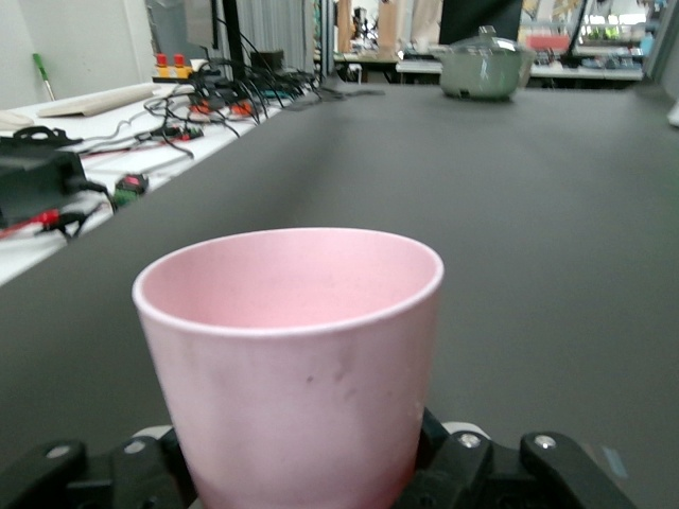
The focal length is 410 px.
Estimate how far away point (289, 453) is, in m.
0.098
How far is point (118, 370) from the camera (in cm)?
25.4
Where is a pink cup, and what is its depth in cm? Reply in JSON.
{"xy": [291, 336], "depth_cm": 8.6}
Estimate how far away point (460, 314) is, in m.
0.309
